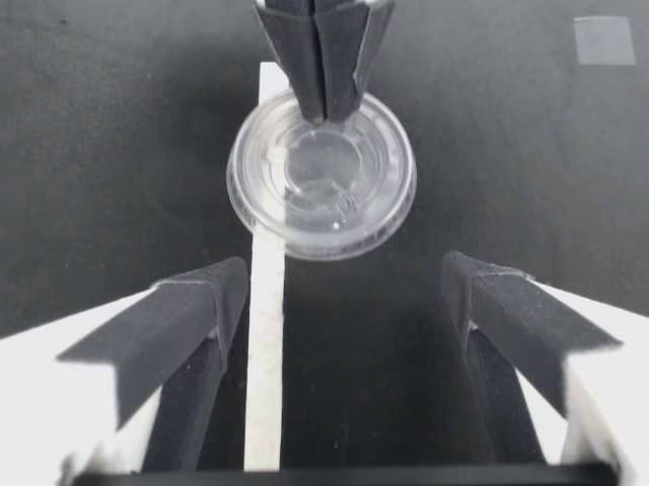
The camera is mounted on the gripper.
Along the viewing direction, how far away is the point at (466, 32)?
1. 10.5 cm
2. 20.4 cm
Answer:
2
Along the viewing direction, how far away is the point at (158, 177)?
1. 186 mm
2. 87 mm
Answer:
1
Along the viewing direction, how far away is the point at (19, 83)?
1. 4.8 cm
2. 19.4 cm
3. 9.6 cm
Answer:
2
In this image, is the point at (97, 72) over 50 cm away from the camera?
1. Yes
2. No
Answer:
2
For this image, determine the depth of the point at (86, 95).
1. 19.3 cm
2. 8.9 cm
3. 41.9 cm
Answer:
1
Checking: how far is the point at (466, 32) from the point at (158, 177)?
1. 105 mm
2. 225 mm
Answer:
1
